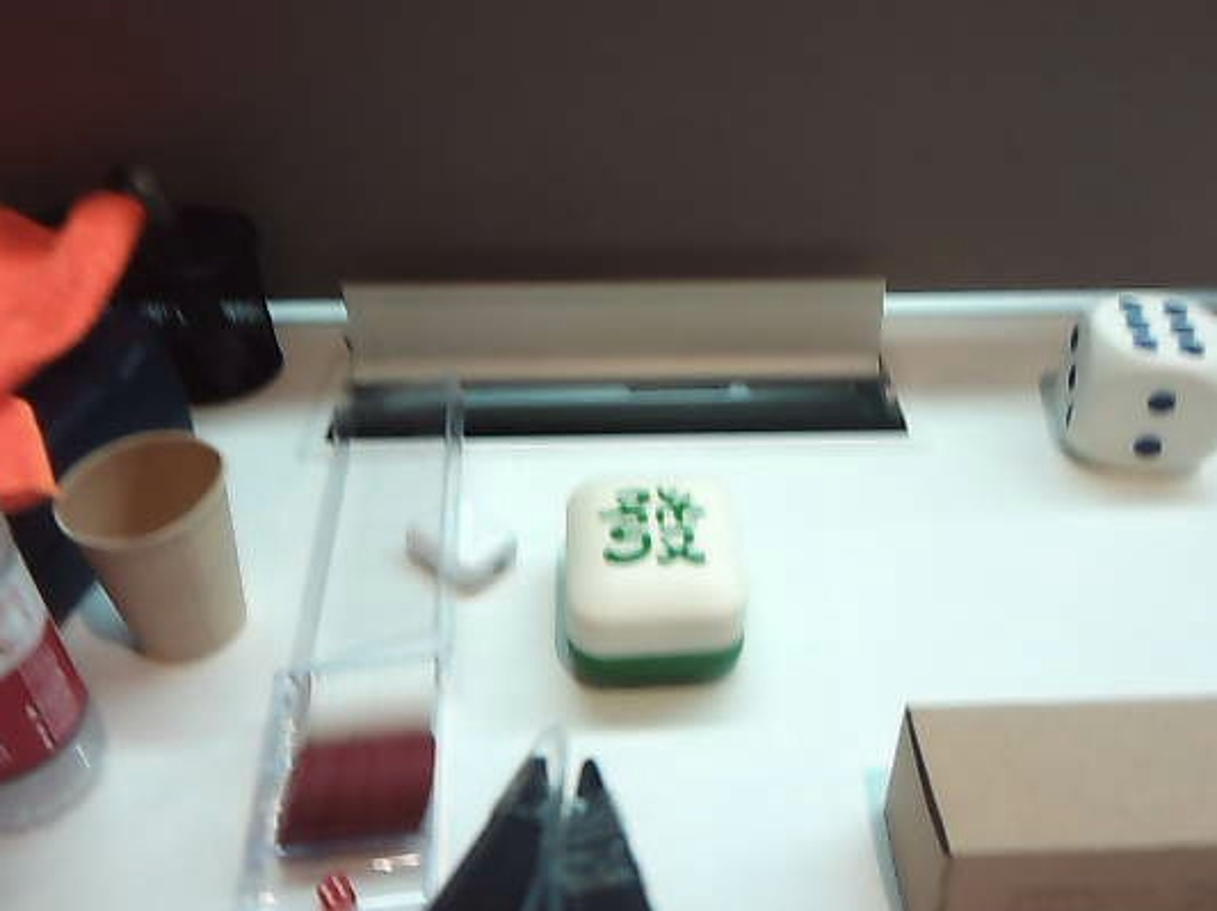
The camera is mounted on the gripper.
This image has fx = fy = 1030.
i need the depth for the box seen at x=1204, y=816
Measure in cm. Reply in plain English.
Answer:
The range from the camera to the box seen at x=1204, y=816 is 38.1 centimetres.
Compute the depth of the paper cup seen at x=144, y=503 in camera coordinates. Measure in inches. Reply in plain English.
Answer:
The estimated depth of the paper cup seen at x=144, y=503 from the camera is 20.0 inches.
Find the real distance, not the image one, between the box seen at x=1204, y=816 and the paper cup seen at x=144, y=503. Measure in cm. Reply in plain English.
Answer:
Straight-line distance, the box seen at x=1204, y=816 to the paper cup seen at x=144, y=503: 47.7 centimetres.
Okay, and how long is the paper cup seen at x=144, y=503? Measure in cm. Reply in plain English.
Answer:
The longest side of the paper cup seen at x=144, y=503 is approximately 11.1 centimetres.
